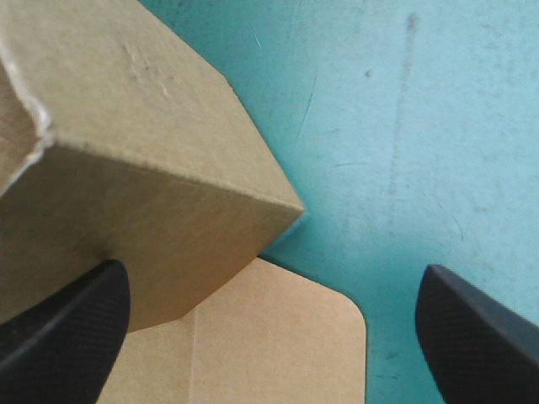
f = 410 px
[INFO] the cover at (282,337) along-axis offset from the jaw tips: 8.8 cm
[INFO] in-plane offset from the tool axis to the cover at (282,337): right by 0.6 cm, down by 9.3 cm
